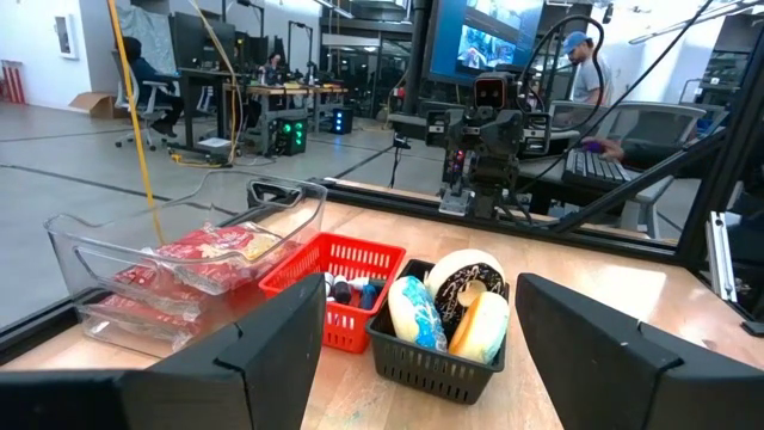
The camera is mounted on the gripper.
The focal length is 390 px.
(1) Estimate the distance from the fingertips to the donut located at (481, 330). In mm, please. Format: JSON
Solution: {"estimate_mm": 222}
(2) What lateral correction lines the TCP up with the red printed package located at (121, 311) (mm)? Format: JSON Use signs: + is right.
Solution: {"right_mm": -248}
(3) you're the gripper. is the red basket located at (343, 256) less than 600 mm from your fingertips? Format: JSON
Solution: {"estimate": true}
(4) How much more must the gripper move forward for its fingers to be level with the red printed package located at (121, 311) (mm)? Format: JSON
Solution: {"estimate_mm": 197}
